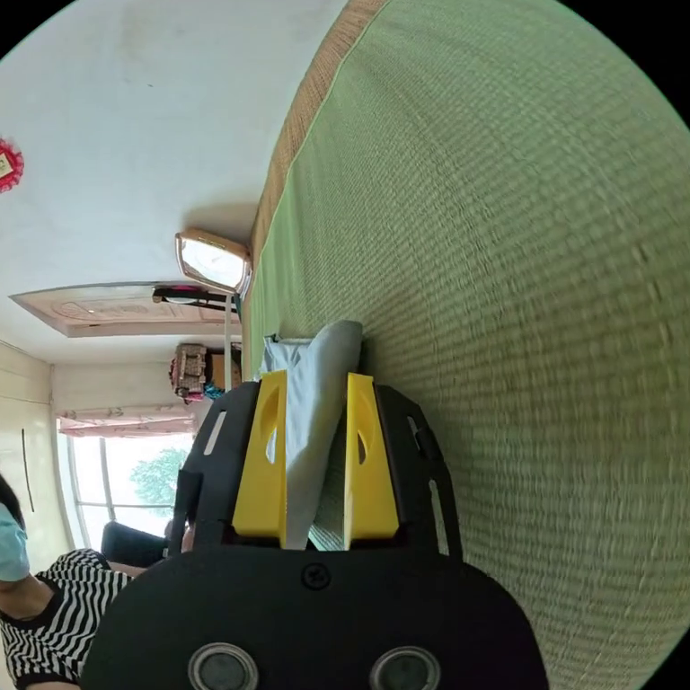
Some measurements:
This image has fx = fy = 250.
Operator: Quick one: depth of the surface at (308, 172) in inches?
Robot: 16.6
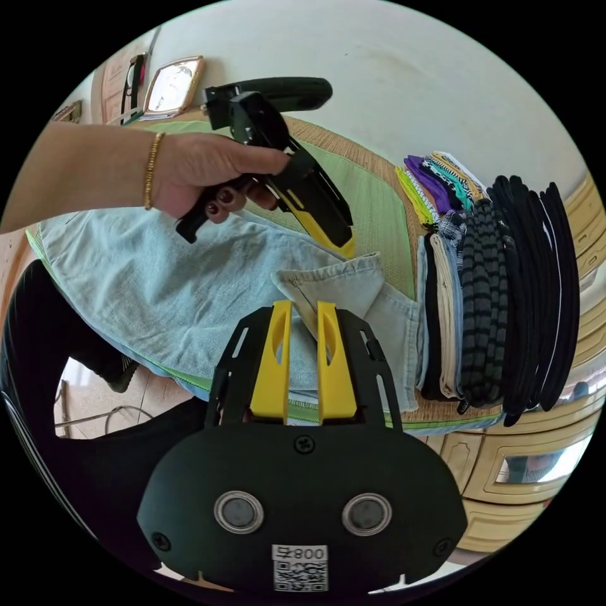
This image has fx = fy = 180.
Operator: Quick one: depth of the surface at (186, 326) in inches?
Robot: 10.0
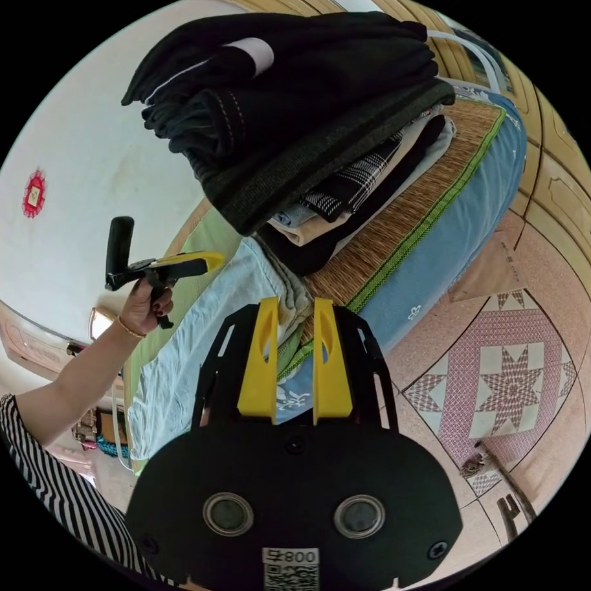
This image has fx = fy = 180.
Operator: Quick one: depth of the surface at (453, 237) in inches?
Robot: 7.2
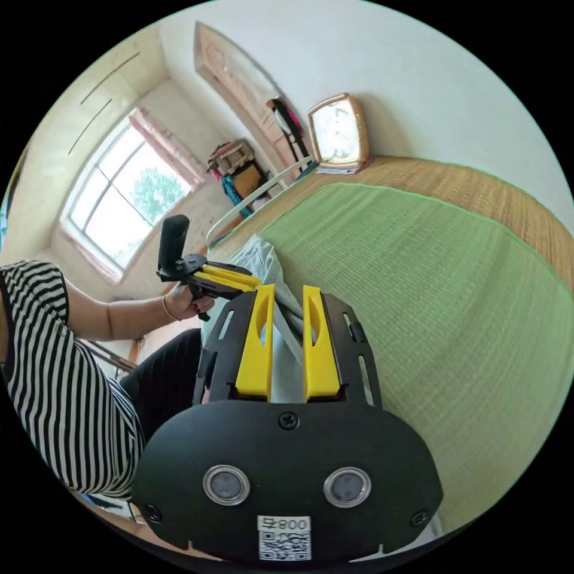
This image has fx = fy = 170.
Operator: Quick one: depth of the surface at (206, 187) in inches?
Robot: 93.5
